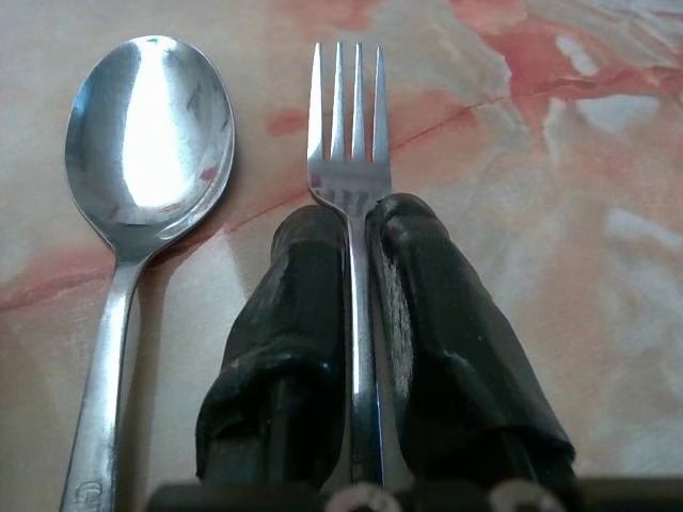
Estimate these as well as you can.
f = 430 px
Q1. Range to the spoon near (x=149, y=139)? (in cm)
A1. 10.8 cm

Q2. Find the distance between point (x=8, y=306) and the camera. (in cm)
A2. 9.6 cm

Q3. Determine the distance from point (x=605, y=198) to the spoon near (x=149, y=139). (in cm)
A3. 13.6 cm

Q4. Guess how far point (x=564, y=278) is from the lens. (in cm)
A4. 11.6 cm

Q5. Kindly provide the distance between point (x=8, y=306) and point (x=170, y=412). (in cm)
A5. 4.6 cm

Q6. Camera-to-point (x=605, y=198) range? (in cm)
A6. 13.6 cm

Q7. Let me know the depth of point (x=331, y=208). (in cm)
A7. 12.0 cm

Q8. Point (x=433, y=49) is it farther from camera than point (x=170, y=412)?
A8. yes

